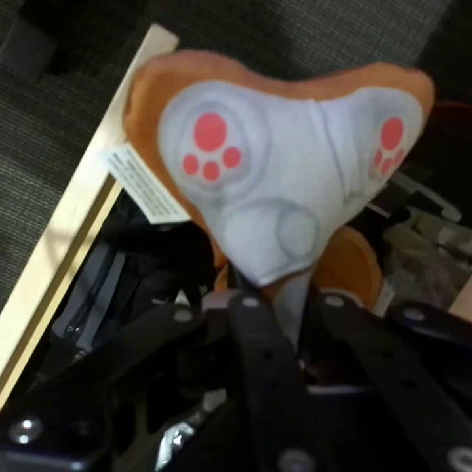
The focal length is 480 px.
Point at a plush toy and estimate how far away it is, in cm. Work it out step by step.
Pixel: (283, 158)
Endpoints: (137, 72), (361, 209)
Size in the image = √((361 − 137)² + (209 − 72)²) = 263 px
Real size ≈ 7.3 cm
Depth = focal length × real size ÷ size in the image = 480 × 7.3 ÷ 263 = 13.3 cm
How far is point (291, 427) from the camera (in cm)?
7.6
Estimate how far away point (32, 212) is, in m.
0.989
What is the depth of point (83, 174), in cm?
29.6
